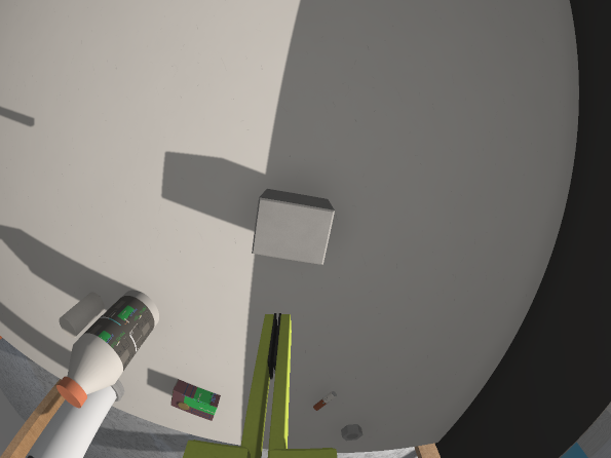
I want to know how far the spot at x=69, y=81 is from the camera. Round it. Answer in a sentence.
In camera coordinates, the spot at x=69, y=81 has a depth of 0.21m.

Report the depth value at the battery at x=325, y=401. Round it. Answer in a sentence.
The battery at x=325, y=401 appears at a camera distance of 0.33m.

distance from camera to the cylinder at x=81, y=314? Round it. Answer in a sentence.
The camera is separated from the cylinder at x=81, y=314 by 0.25m.

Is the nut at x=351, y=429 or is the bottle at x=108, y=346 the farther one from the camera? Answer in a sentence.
From the camera's viewpoint, the farther of the nut at x=351, y=429 and the bottle at x=108, y=346 is the nut.

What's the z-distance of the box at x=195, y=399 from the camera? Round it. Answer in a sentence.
The box at x=195, y=399 lies at roughly 0.31m from the camera.

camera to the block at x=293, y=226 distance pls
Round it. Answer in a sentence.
From the look of it, the block at x=293, y=226 is 0.21m from the camera.

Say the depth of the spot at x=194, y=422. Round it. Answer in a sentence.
The estimated depth of the spot at x=194, y=422 from the camera is 0.37m.

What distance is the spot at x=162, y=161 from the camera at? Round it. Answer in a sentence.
The depth of the spot at x=162, y=161 is 0.25m.

